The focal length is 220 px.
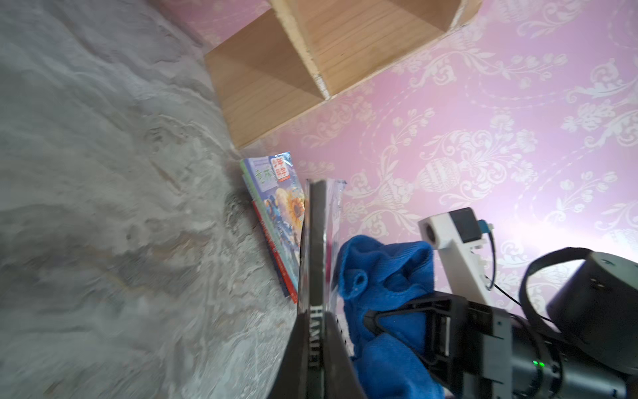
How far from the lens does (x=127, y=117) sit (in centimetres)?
25.8

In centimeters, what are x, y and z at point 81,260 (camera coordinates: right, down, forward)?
(-18.7, 4.8, 17.7)

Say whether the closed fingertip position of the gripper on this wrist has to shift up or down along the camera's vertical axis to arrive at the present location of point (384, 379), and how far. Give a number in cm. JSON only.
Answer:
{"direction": "down", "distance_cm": 8.4}

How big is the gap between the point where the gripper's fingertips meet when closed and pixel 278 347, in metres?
0.33

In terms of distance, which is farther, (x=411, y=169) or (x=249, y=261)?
(x=411, y=169)

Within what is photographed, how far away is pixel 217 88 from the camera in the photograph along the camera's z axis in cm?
46.2

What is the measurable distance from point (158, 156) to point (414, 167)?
540mm

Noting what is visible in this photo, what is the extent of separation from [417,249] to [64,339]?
0.921 ft

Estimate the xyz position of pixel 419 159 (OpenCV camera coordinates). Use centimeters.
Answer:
(26.4, -8.8, 57.2)

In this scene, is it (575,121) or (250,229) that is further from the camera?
(575,121)

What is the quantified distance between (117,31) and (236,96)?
190 millimetres

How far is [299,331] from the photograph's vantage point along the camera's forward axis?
7.9cm

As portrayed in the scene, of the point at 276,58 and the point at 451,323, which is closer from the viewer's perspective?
the point at 451,323

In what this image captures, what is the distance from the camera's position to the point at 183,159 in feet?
1.03

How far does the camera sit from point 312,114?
2.055 feet

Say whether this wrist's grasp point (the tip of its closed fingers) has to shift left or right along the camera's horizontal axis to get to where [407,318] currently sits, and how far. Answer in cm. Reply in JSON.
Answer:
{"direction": "right", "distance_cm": 8.3}

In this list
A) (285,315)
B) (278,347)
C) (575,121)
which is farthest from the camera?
(575,121)

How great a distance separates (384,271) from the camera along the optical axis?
0.20 metres

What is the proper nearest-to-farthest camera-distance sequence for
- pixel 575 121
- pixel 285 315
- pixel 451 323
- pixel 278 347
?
pixel 451 323, pixel 278 347, pixel 285 315, pixel 575 121

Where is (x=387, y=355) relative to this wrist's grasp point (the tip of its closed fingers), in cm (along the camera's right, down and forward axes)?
(5.9, 7.3, 9.0)

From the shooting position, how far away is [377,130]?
0.59 m

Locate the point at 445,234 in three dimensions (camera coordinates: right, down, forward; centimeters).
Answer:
(12.8, 3.6, 22.2)

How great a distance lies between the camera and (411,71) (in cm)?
56.2

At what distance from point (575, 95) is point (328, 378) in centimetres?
75.4

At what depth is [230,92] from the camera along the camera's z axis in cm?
45.4

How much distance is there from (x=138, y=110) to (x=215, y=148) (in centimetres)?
12.7

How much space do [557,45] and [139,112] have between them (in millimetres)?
809
